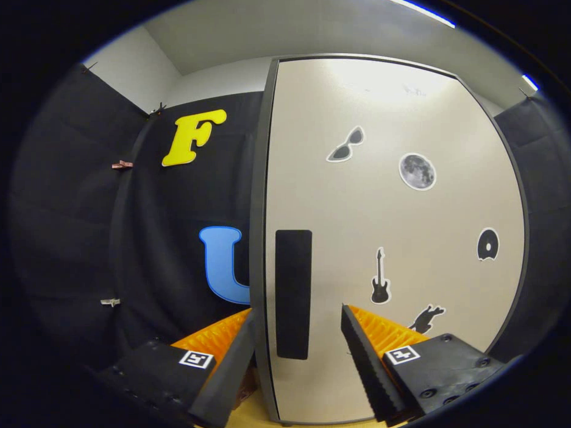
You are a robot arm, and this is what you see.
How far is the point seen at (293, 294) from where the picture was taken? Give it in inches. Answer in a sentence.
I'd say 6.5 inches.
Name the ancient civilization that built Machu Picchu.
The Inca
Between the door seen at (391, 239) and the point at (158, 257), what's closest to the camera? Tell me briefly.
Going with the door seen at (391, 239).
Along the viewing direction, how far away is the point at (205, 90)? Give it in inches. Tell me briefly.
34.1 inches from the camera.
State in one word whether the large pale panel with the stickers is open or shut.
Shut
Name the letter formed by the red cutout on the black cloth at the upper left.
It's an F, but it's yellow, not red.
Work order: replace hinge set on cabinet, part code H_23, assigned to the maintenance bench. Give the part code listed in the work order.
H_23
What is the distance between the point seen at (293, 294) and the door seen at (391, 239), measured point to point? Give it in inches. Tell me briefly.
About 4.3 inches apart.
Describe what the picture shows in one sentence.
A gripper with two orange and black fingers faces a pale, dark-framed panel decorated with stickers, beside a black cloth bearing a yellow letter F and a blue letter.
